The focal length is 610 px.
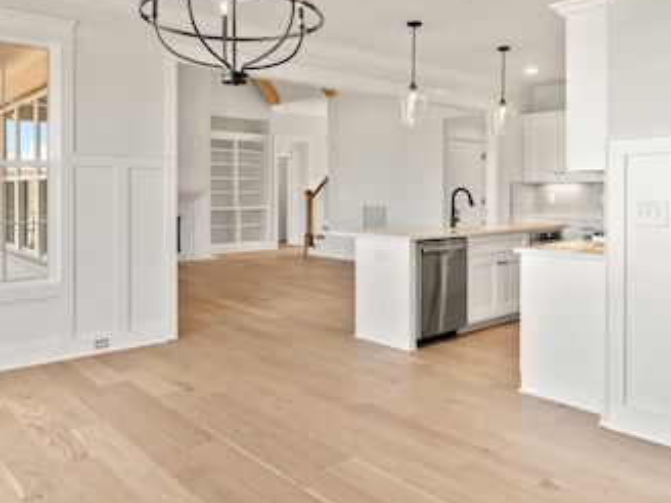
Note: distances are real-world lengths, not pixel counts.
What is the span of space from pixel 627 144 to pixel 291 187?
10813mm

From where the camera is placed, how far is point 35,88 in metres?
4.50

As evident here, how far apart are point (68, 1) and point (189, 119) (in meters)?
5.73

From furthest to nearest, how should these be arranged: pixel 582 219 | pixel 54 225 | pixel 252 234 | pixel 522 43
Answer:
pixel 252 234
pixel 582 219
pixel 522 43
pixel 54 225

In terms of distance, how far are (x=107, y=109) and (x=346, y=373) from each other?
8.95 ft

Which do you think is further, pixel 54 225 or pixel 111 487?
pixel 54 225

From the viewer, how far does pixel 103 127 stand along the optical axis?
4.73m

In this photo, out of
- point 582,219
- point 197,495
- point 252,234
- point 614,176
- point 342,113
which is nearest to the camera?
point 197,495

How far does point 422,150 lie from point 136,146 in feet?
17.1

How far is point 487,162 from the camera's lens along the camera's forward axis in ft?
28.1

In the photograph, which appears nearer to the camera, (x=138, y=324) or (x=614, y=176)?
(x=614, y=176)

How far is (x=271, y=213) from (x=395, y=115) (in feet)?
13.0

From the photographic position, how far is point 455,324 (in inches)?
207

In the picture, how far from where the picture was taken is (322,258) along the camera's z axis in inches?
425

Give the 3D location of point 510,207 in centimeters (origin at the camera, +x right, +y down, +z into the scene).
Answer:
(254, -66, 867)

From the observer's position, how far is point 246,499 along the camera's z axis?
2606mm

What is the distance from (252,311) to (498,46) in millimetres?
3810

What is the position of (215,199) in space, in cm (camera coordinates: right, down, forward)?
(-228, -104, 1173)

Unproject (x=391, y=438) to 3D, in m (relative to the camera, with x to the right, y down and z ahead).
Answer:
(0.29, 0.94, 3.19)

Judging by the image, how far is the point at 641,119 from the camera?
306 centimetres

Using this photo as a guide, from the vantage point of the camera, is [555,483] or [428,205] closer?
[555,483]

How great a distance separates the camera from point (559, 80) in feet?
26.7

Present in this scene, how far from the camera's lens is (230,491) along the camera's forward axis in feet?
8.78
